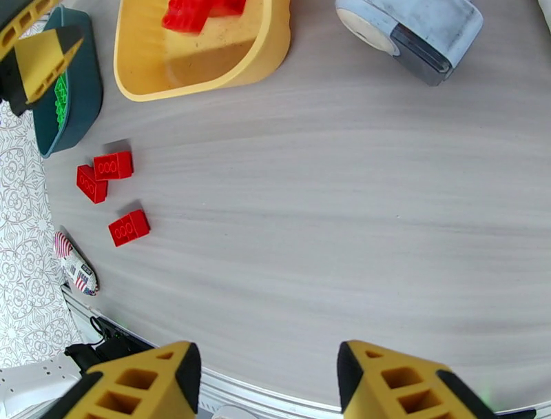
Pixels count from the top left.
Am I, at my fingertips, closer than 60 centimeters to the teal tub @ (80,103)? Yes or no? yes
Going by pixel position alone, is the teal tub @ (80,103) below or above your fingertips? above
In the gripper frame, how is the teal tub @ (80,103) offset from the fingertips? left 24.6 centimeters / up 7.9 centimeters / forward 25.6 centimeters
